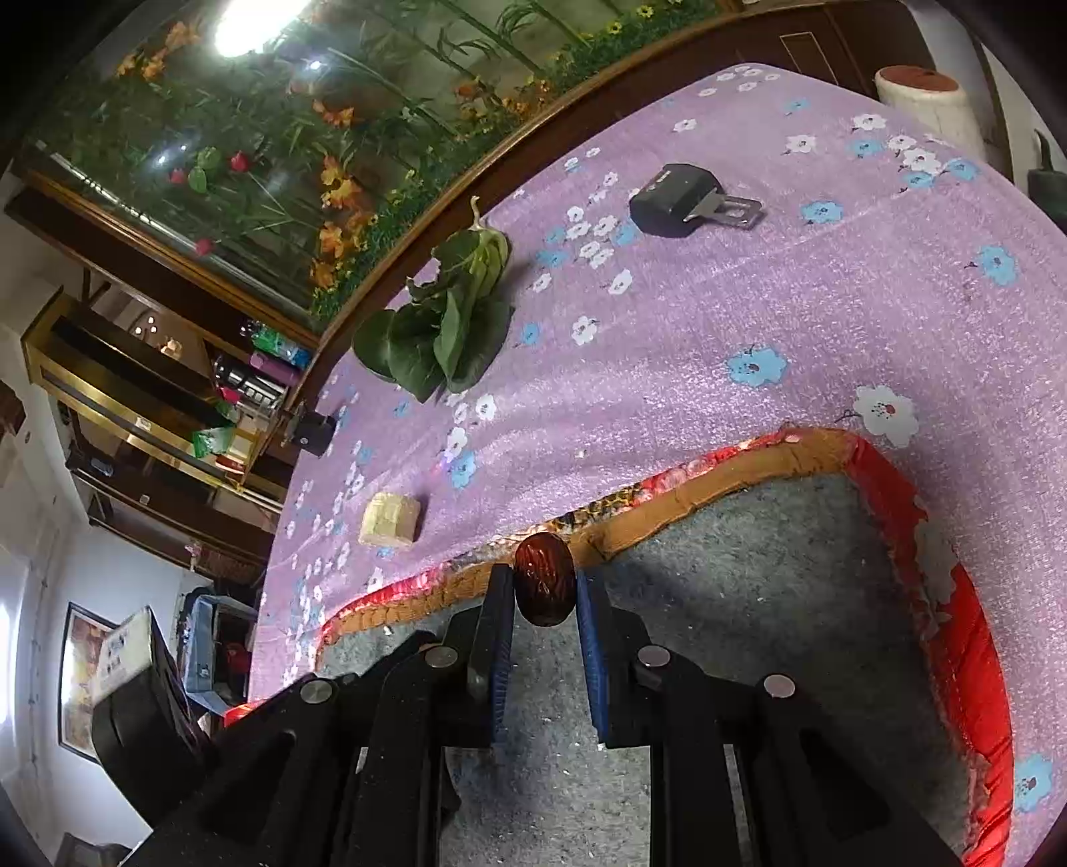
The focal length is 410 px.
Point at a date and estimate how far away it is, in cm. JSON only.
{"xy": [543, 580], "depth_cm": 11.7}
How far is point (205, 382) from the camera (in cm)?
173.0
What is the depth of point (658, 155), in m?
0.259
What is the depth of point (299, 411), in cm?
50.8
